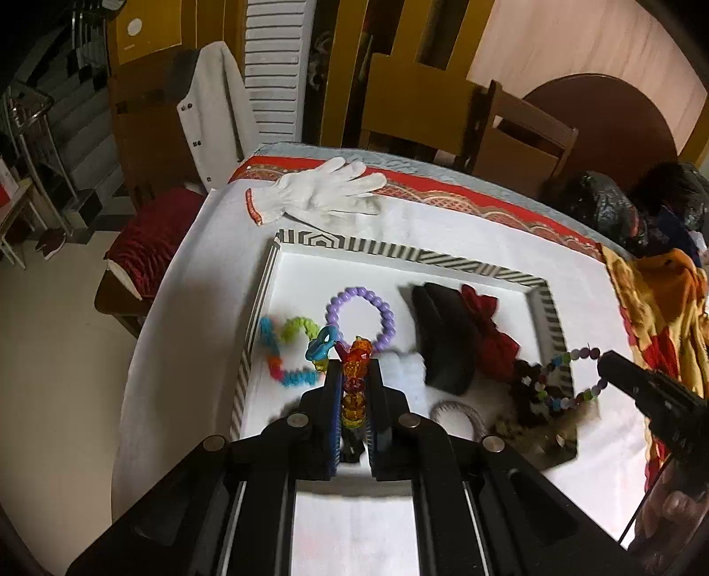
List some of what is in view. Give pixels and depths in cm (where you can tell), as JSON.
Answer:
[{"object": "striped tray", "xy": [399, 252], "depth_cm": 27.6}, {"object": "curly bright band", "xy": [283, 350]}, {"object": "red bow", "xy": [487, 328], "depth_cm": 25.1}, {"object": "orange bead bracelet", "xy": [356, 376]}, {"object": "black bow", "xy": [442, 336], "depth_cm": 23.7}, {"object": "pastel bead bracelet", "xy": [571, 376]}]

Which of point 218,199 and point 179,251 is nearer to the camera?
point 179,251

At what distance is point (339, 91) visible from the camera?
689 mm

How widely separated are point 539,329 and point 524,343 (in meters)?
0.03

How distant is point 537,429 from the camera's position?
0.642ft

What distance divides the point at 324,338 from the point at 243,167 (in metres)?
0.36

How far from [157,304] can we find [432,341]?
0.29 meters

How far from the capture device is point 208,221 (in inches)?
11.78

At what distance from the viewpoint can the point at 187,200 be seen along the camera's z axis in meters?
0.74

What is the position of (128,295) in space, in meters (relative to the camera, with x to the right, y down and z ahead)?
(-0.630, -0.007, 0.563)

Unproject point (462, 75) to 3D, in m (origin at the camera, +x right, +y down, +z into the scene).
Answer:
(0.330, -0.687, 0.582)

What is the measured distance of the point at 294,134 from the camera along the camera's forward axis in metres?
0.83

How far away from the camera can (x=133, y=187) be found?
63.4 centimetres

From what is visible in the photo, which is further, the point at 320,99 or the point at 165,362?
the point at 320,99

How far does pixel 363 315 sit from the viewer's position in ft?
0.86

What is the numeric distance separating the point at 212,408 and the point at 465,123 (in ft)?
3.06

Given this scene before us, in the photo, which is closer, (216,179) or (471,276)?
(471,276)

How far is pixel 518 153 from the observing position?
0.67 metres
